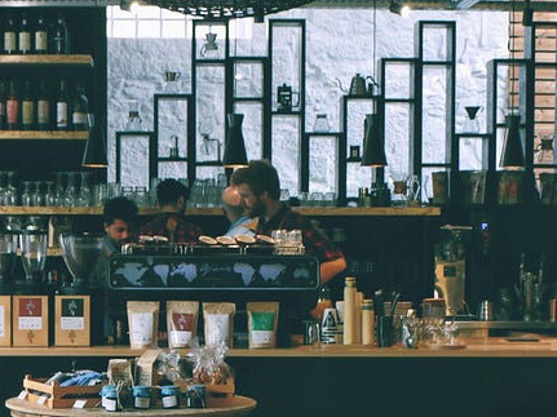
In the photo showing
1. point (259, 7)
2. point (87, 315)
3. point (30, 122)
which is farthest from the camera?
point (30, 122)

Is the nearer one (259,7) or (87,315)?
(259,7)

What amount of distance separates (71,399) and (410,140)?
4.73 m

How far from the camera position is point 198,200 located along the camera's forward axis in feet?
25.7

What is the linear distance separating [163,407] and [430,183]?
177 inches

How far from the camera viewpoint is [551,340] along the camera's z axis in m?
6.10

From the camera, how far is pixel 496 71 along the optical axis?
854 centimetres

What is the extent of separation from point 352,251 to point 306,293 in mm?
2715

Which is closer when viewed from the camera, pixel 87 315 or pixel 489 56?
pixel 87 315

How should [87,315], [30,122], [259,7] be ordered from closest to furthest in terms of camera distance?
[259,7], [87,315], [30,122]

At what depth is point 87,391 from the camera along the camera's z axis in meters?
4.34

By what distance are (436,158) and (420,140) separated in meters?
0.22

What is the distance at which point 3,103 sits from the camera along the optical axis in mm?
7893

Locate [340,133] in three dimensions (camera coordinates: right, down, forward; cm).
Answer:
(39, -47, 833)

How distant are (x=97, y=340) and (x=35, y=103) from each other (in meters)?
2.68

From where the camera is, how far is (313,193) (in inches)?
318

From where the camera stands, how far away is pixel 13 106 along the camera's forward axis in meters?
7.81

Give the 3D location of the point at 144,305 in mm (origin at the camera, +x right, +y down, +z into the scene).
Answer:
(-558, 402, 5416)

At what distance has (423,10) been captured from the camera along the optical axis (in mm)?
7898

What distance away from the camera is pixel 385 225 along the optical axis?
828cm

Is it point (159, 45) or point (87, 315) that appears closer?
point (87, 315)

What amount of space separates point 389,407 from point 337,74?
3.47 meters

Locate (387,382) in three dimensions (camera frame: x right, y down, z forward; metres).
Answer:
(0.46, 0.74, 5.61)
